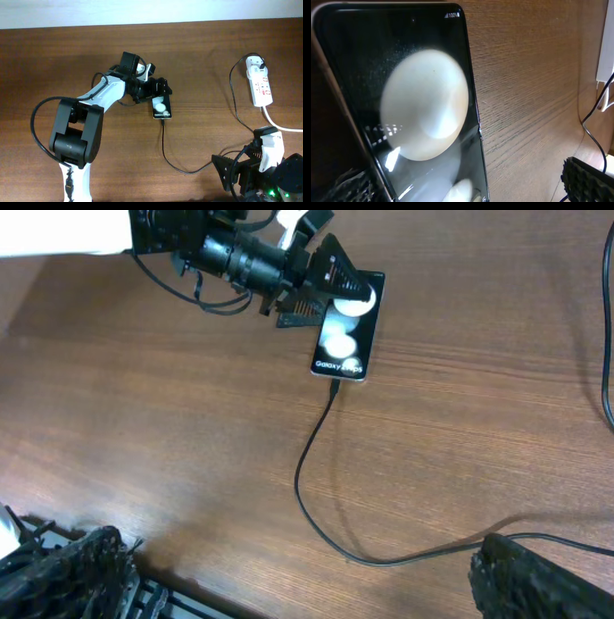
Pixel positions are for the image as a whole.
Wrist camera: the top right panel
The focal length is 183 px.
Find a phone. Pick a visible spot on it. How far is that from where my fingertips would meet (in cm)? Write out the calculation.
Where the fingertips would meet: at (480, 165), depth ~ 9.5 cm
Phone: at (414, 101), depth ~ 8.9 cm
Ahead = object depth - fingertip depth = 8.9 - 9.5 = -0.6 cm
Right of the fingertips ~ -3.2 cm
Down from the fingertips ~ -3.4 cm
Straight-line distance = sqrt(ahead**2 + right**2 + down**2) = sqrt((-0.6)**2 + (-3.2)**2 + (-3.4)**2) = 4.7 cm
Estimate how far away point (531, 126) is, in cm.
20.8
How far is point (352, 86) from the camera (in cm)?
7.0
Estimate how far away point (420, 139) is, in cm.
9.5
